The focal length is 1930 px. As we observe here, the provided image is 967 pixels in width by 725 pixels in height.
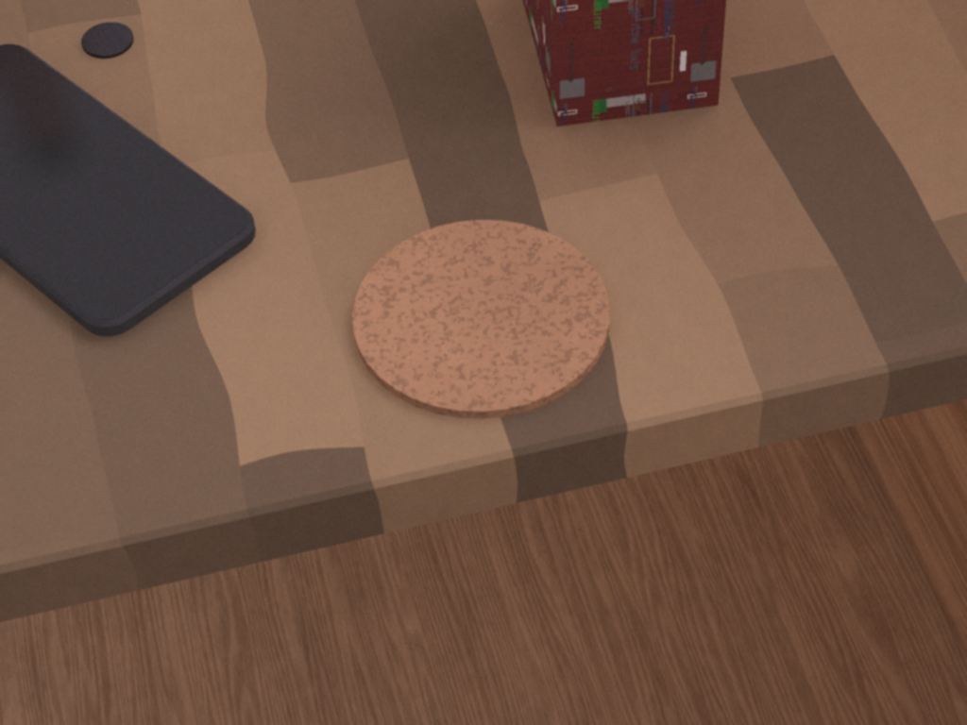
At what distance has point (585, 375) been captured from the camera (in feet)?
2.17

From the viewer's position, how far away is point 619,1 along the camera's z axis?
27.64 inches

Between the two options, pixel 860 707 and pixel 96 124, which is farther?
pixel 860 707

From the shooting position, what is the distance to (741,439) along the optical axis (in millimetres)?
669

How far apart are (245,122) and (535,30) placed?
4.74 inches

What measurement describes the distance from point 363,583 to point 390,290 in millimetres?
875

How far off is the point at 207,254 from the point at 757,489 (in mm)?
956

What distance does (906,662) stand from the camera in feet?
4.83

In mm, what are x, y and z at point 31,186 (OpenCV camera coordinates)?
(-169, -66, 721)

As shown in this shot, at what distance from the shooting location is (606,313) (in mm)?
676

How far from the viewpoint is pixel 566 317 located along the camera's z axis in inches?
26.58

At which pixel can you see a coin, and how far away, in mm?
(107, 40), 785 mm

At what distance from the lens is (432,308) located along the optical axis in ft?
2.23

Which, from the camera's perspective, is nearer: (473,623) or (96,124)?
(96,124)

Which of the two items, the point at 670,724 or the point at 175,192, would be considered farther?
the point at 670,724

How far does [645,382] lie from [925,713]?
868mm

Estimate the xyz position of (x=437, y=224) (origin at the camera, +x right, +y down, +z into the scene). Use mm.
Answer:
(-17, -51, 713)

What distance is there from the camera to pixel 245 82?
0.77 meters
